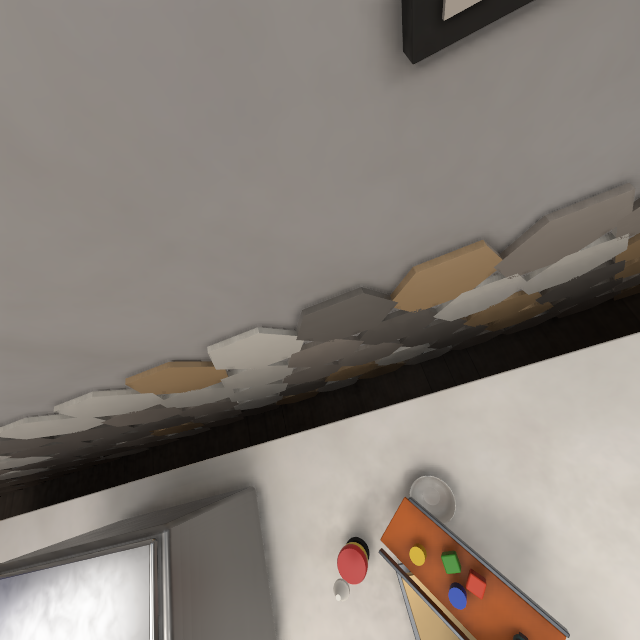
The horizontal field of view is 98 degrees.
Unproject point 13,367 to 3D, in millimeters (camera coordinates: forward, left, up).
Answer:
(619, 691, -107)

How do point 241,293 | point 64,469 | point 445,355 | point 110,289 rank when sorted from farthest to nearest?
point 64,469, point 445,355, point 241,293, point 110,289

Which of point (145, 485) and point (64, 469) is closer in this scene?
point (145, 485)

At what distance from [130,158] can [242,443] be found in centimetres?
211.2

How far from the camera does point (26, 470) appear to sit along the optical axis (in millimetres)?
1697

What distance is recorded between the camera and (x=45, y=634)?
2.045ft

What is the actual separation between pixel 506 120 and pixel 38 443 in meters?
1.859

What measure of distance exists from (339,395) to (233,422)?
872mm

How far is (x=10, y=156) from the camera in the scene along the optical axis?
0.877ft

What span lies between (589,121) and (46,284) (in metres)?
0.858

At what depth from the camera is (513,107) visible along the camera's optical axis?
1.169 feet

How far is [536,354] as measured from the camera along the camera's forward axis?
166.3 centimetres

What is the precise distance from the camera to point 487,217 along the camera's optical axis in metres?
0.563

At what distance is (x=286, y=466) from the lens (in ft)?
3.262

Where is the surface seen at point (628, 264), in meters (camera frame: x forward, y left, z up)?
(1.043, -1.172, 0.211)

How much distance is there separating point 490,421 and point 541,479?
7.14 inches

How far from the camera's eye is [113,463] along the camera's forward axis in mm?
2359

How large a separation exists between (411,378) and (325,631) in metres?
1.300

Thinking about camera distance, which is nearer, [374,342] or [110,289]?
[110,289]

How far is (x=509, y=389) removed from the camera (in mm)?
859

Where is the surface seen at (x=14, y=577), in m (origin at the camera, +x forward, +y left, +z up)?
(0.696, 0.775, -0.653)

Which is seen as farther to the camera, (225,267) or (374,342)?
(374,342)

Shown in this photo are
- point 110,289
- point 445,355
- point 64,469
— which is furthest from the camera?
point 64,469
